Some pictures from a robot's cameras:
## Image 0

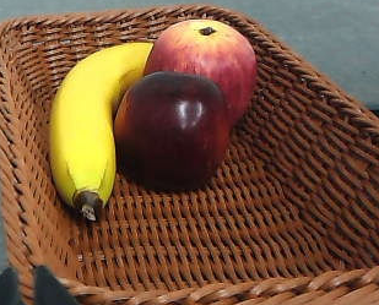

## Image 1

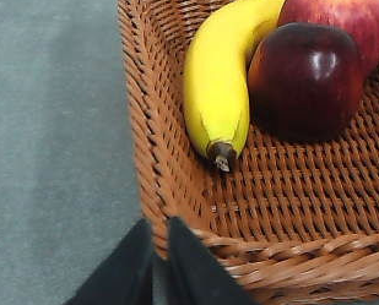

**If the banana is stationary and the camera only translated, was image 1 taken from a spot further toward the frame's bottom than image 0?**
Yes

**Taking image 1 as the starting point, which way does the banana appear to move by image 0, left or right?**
Left

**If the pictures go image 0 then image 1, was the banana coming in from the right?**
No

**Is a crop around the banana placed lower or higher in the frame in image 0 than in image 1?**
Lower

